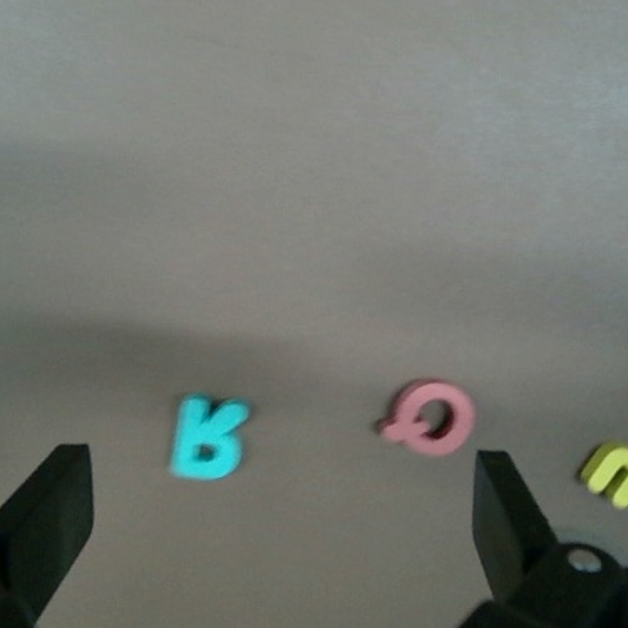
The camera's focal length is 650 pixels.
Q: If the arm swaps the places of the pink letter at (404, 429) and the teal letter at (206, 454), which way does the pink letter at (404, 429) travel in the image, left or right?
A: Left
Q: To check whether a tray fits between them, you run a ruler from the pink letter at (404, 429) toward the teal letter at (206, 454). Which way in the picture does it point, right or left?
A: Left
